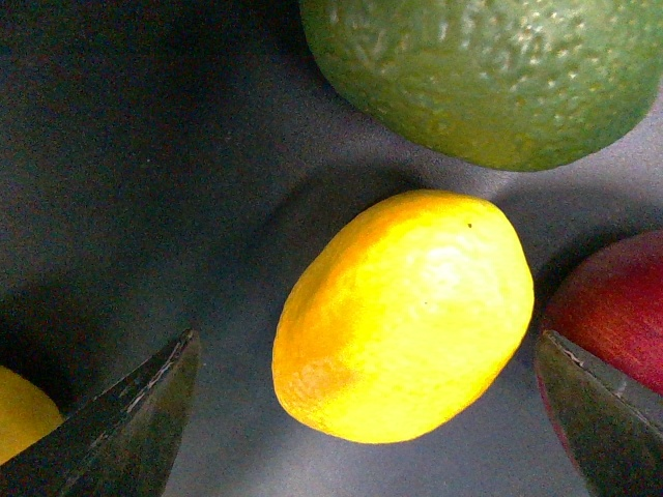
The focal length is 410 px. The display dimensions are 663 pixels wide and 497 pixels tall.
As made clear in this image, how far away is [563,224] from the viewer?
13.2 centimetres

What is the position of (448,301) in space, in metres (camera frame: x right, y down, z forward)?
(0.026, 0.011, 0.093)

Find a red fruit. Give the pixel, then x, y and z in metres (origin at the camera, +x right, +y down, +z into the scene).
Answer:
(611, 311), at (0.066, 0.014, 0.096)

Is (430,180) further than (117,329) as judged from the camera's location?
No

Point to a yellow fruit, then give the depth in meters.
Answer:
(21, 414), 0.137 meters

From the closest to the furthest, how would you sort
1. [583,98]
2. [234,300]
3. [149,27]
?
[583,98], [149,27], [234,300]

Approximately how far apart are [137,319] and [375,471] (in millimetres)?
116

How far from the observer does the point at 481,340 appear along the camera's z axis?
0.096 metres

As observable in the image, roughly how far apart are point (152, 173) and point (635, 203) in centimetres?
15.6

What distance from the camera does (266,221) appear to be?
14.0 centimetres

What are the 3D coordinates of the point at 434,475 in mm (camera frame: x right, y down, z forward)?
(43, 94, 172)

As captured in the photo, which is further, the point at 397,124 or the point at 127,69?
the point at 127,69

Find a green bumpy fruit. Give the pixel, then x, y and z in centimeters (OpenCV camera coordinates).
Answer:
[487,72], at (2.7, -3.1, 7.1)

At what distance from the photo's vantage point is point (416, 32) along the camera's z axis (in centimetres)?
7.1

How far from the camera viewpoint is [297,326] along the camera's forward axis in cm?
10.6

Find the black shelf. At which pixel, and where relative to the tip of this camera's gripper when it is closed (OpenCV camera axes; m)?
(124,155), offset (-0.077, -0.055, 0.036)

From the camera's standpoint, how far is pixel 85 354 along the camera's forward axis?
0.531ft

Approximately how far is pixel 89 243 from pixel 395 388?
0.119 meters

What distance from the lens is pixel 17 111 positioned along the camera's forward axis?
134 millimetres

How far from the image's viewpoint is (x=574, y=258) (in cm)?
13.5

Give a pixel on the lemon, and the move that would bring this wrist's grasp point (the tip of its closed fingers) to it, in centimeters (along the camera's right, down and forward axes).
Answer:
(404, 316), offset (0.9, -0.8, -0.7)

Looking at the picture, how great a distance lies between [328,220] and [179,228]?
0.052 m
